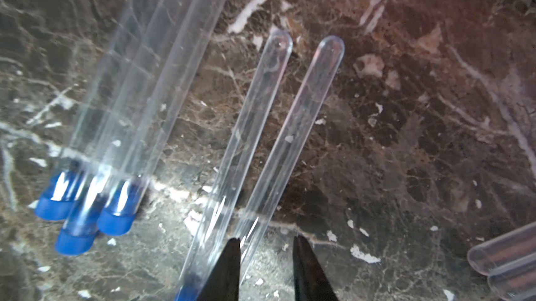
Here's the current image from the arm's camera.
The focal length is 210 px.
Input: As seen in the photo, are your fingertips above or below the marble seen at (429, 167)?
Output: below
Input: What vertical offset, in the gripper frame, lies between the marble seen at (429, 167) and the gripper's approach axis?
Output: up 1.5 centimeters
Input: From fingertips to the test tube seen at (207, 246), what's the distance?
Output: about 4.3 centimeters
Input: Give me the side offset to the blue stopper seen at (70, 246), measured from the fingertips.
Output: left 9.8 centimeters
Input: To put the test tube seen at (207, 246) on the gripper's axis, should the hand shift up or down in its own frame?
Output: down
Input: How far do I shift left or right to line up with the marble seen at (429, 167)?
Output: right 9.5 centimeters
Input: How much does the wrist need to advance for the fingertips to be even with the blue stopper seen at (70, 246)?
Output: about 0.6 centimeters
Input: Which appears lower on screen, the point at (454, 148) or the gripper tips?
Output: the gripper tips
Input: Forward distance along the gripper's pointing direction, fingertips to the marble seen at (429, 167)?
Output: about 3.7 centimeters
